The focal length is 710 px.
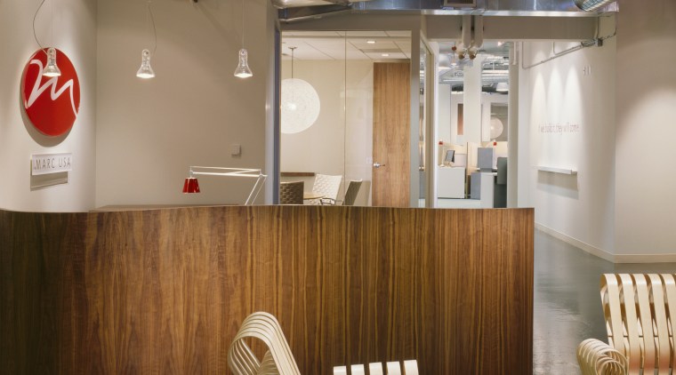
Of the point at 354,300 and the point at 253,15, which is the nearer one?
the point at 354,300

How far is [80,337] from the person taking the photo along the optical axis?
3.72 metres

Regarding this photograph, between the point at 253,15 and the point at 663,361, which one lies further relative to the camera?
the point at 253,15

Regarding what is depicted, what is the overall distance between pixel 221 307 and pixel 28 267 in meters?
1.03

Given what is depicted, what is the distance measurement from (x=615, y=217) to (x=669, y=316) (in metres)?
5.44

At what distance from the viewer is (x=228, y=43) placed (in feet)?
24.3

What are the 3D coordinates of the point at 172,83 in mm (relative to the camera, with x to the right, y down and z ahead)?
(-1729, -1080, 7367)

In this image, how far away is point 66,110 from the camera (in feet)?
20.3

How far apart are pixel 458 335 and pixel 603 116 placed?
610cm

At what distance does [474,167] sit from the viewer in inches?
789

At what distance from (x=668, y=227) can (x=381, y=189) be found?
367 cm

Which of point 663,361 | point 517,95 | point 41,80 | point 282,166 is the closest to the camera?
point 663,361

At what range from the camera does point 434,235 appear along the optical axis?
4.08 m

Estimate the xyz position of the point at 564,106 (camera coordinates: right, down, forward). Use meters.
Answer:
(3.45, -1.24, 10.77)

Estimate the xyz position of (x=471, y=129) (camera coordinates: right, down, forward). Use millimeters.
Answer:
(3879, -1688, 20484)

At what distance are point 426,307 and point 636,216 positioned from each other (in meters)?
5.84

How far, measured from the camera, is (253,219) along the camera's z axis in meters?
4.02

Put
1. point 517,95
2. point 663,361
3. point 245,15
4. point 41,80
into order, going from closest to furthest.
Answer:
point 663,361, point 41,80, point 245,15, point 517,95

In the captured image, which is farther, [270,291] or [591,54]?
[591,54]

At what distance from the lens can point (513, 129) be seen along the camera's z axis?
541 inches

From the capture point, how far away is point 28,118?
5.47m

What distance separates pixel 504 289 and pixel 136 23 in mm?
4956

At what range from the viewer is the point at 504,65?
829 inches
